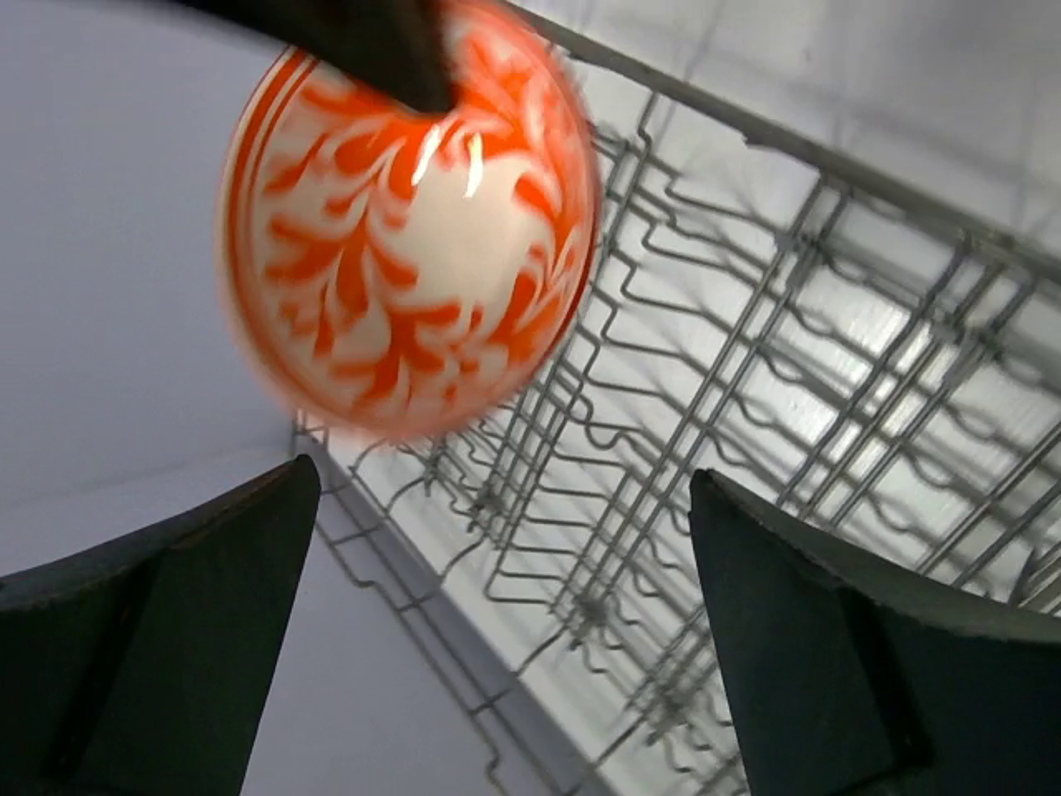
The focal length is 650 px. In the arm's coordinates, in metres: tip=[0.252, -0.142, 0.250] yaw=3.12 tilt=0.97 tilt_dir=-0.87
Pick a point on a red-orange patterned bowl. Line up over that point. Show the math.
Red-orange patterned bowl: pixel (406, 252)
Going straight down, the gripper lands at: (853, 368)
Offset right in the picture ≈ -0.062 m
Offset up in the picture ≈ 0.051 m
Picture right, in the arm's axes = (cos(yaw), sin(yaw)) = (cos(3.12), sin(3.12)) = (-1.000, 0.022)
Picture up, in the arm's axes = (-sin(yaw), cos(yaw)) = (-0.022, -1.000)
Move = offset right × picture right + offset up × picture up = -0.062 × (-1.000, 0.022) + 0.051 × (-0.022, -1.000) = (0.061, -0.052) m
Goal = tip + move = (0.252, -0.142) + (0.061, -0.052) = (0.313, -0.194) m
Length of the move = √(0.061² + (-0.052)²) = 0.080 m
Lined up to begin with (within 0.02 m)? 0.080 ≥ 0.02, so no
